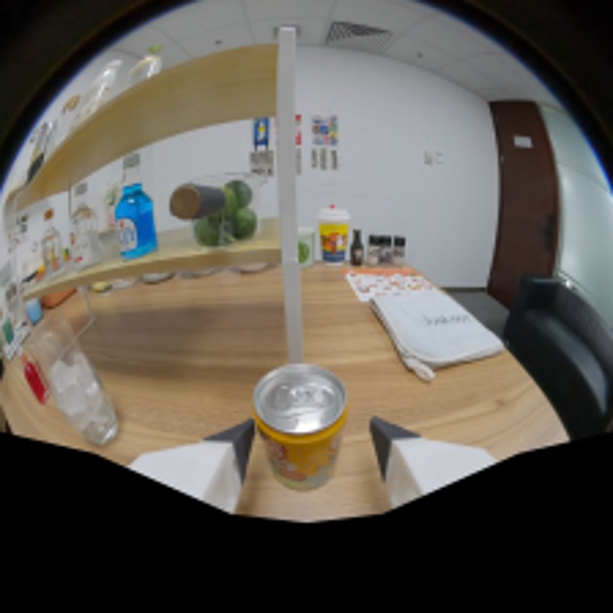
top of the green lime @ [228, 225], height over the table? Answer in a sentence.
Measured up from the table, the highest point of the green lime @ [228, 225] is at 178mm.
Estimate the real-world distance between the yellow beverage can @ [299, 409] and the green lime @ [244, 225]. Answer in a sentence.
The 3D distance between the yellow beverage can @ [299, 409] and the green lime @ [244, 225] comes to 133mm.
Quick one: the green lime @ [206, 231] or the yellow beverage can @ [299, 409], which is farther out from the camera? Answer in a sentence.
Comparing the yellow beverage can @ [299, 409] with the green lime @ [206, 231], the object at greater depth is the green lime.
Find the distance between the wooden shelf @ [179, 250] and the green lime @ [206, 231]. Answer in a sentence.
The straight-line distance between the wooden shelf @ [179, 250] and the green lime @ [206, 231] is 37mm.
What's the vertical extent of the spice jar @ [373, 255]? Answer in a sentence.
The spice jar @ [373, 255] stands 73mm high.
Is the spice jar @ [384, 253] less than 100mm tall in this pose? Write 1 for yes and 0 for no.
1
